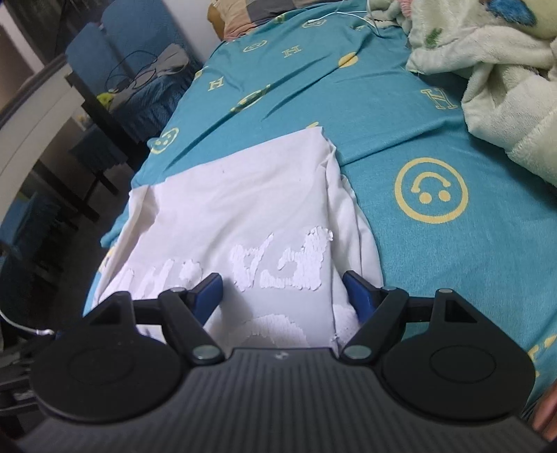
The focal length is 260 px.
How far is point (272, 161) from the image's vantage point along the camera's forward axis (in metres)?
0.242

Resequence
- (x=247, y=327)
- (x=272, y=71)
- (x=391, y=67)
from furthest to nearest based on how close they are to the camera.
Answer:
(x=272, y=71) > (x=391, y=67) > (x=247, y=327)

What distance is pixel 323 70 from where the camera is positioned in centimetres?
38.2

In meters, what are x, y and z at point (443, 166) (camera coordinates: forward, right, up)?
(0.214, 0.155, 0.048)

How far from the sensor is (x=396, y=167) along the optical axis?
0.748 ft

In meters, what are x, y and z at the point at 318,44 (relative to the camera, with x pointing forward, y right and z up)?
(0.469, 0.076, 0.371)

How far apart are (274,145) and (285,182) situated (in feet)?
0.183

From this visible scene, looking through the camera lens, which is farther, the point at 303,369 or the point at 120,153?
the point at 120,153

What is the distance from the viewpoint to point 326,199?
0.179 metres

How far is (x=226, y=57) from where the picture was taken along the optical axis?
632mm

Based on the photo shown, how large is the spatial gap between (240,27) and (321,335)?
988 mm

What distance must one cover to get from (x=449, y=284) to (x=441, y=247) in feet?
0.100

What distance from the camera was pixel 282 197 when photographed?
208 millimetres

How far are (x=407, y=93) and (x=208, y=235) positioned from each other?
30.8 cm

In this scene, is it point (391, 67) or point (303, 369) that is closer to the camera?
point (303, 369)

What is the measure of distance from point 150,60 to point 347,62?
1.163 m

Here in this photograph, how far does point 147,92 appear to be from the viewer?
0.857m

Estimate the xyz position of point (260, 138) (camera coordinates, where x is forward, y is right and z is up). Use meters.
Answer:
(0.327, -0.030, 0.100)

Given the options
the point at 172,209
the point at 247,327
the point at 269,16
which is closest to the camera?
the point at 247,327

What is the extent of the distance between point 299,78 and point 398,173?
266 millimetres

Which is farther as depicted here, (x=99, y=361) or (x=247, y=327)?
(x=247, y=327)

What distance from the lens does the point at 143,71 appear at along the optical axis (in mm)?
989

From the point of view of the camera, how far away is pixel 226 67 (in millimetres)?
579
